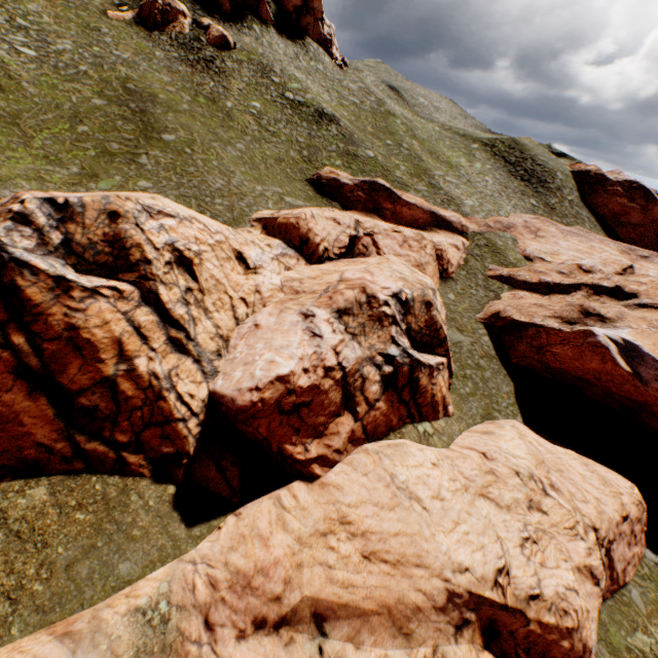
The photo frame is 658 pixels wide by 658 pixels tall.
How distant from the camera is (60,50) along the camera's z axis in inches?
1239

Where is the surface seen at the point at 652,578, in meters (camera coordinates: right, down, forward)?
(18.29, 14.10, 18.61)

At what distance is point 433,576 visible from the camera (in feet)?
43.6

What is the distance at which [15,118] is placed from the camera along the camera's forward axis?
2428 cm

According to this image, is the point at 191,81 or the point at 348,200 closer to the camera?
the point at 348,200

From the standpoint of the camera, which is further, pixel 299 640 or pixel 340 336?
pixel 340 336

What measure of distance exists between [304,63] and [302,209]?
36.0 meters

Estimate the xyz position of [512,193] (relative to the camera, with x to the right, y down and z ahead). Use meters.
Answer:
(27.30, -20.11, 48.94)

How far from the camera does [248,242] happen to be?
22609 millimetres

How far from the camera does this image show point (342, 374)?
16.1m

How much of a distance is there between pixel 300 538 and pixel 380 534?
337 cm

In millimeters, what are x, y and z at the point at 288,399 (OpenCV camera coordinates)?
(-1821, 3157, 14750)

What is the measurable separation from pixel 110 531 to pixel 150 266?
10.8 meters

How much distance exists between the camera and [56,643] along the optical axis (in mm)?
9773

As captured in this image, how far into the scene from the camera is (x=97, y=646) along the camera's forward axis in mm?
9867

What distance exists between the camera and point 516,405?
24.0 m

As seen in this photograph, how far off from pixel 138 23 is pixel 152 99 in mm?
18664

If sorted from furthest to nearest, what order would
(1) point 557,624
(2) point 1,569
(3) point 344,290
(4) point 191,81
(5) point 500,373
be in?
(4) point 191,81, (5) point 500,373, (3) point 344,290, (1) point 557,624, (2) point 1,569

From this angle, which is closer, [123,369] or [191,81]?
[123,369]

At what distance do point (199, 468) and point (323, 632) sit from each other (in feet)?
25.8

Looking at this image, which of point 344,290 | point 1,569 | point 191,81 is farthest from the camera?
point 191,81

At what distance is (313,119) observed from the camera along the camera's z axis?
135 feet

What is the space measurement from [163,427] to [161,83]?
123 feet
